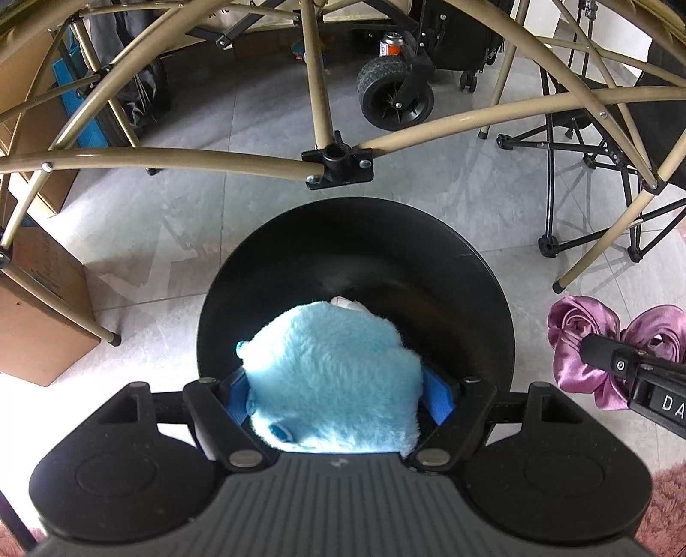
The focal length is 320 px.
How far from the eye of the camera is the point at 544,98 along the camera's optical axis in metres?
0.173

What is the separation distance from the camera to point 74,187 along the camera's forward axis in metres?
0.665

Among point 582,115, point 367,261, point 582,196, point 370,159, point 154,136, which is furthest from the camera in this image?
point 154,136

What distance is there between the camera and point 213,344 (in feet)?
0.697

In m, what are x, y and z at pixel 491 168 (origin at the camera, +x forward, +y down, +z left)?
(0.646, -0.271, -0.344)

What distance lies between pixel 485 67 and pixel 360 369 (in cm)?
125.6

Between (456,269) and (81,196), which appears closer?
(456,269)

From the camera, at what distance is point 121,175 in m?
0.665

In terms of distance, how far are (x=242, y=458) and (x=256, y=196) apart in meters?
0.609

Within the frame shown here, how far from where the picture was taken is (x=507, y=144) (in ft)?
2.177

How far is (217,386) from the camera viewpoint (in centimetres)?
10.3

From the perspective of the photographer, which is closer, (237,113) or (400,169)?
(400,169)

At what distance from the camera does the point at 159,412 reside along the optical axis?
8.1 centimetres

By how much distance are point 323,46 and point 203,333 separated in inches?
41.50

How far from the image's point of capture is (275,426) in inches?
4.37

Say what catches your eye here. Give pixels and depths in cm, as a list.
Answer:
- black bracket (337, 165): 20.8 cm
- cart wheel (391, 91): 60.5 cm
- round black bin (429, 266): 28.5 cm
- fluffy light-blue plush toy (330, 377): 11.3 cm

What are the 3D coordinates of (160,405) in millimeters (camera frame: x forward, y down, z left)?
(82, 37, 56)

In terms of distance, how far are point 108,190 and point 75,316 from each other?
452 mm
